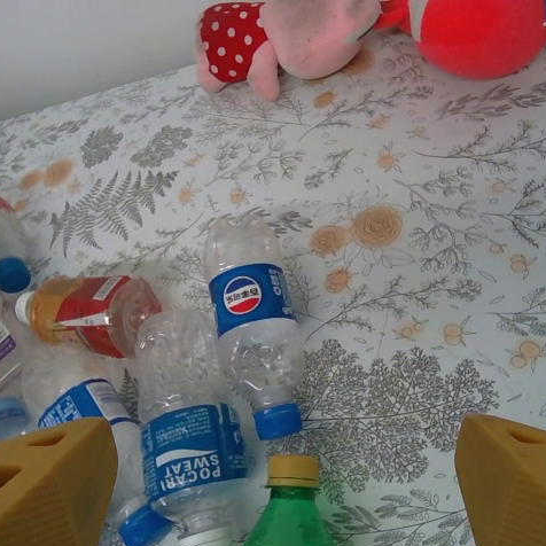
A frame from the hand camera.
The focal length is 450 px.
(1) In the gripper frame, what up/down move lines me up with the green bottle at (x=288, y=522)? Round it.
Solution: 15 centimeters down
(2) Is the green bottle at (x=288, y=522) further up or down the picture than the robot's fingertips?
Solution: down
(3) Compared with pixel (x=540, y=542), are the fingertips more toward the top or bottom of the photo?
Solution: top
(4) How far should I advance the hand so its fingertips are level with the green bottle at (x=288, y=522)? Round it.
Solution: 9 centimeters
